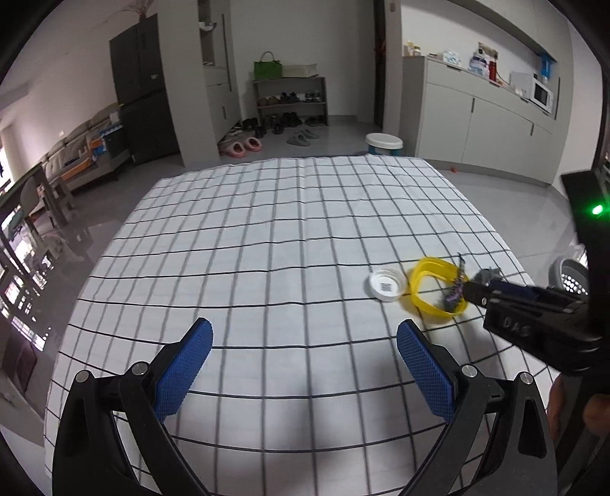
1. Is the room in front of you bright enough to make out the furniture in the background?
Yes, the room is lit well enough to make out the furniture in the background.
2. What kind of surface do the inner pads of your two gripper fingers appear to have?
The pads have a finely textured blue surface.
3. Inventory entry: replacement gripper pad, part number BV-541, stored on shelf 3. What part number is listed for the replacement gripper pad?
BV-541
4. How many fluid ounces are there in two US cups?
There are 16 US fluid ounces in two US cups.
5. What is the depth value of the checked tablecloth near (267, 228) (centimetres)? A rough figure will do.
32 centimetres.
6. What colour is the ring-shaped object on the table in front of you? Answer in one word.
Yellow
